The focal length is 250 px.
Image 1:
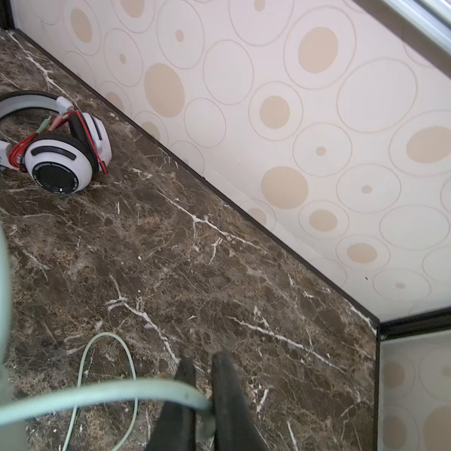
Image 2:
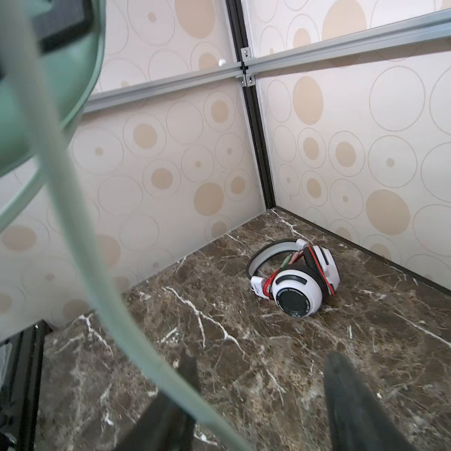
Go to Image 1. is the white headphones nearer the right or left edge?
Left.
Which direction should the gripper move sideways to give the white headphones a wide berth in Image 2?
Left.
